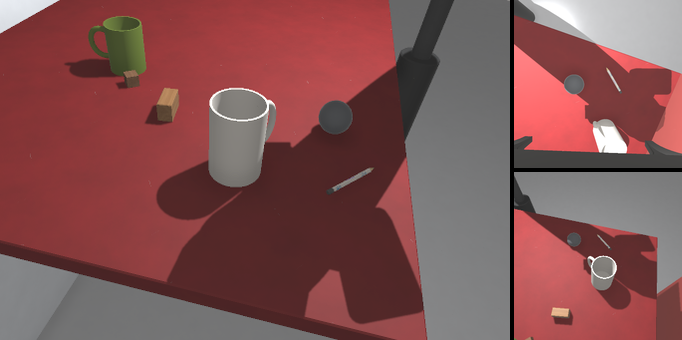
The ball at <574, 84> sits 423 millimetres from the camera.
When point <604, 100> and point <522, 61> are compared by distance to the camera, the closer is point <522, 61>.
Looking through the camera, point <664, 56> is about 1482 millimetres away.
Relative to the camera, the pencil at <613, 81> sits at a depth of 496 millimetres.
